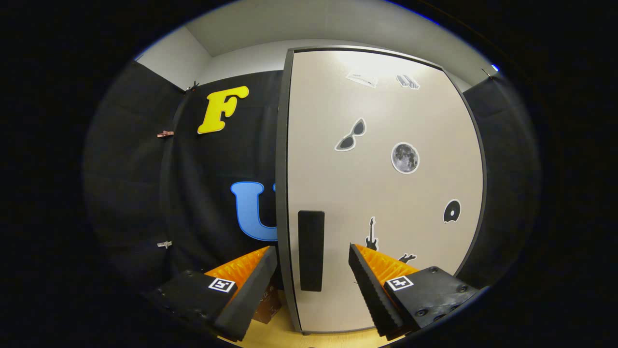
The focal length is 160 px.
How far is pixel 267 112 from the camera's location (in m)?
0.687

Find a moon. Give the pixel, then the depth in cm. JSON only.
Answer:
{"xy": [405, 157], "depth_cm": 18.6}

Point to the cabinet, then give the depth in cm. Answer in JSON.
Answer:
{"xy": [386, 193], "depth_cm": 18.6}

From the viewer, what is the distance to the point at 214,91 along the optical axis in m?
0.693

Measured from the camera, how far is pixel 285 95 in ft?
0.668

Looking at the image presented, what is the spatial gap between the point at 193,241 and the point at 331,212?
0.889 metres

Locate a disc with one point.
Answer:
(451, 211)

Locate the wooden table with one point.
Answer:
(289, 336)

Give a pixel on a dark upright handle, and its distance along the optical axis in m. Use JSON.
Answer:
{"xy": [311, 250], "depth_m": 0.183}

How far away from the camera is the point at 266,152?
2.200 ft

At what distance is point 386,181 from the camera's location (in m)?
0.187

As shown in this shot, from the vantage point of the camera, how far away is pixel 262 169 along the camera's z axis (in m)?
0.664

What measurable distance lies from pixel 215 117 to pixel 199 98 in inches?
11.96

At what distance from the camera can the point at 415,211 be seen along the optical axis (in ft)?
0.592

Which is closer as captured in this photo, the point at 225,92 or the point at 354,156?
the point at 354,156

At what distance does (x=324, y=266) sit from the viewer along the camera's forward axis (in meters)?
0.185

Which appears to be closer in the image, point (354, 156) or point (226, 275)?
point (226, 275)

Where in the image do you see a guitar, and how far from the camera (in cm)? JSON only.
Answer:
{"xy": [370, 239], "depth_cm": 18.5}

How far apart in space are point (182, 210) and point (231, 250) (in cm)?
38.2

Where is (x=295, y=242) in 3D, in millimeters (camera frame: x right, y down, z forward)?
(-22, 93, 190)

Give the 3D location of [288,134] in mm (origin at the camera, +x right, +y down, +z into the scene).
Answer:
(-32, -71, 202)

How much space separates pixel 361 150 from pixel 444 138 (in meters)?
0.151

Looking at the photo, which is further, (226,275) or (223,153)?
(223,153)
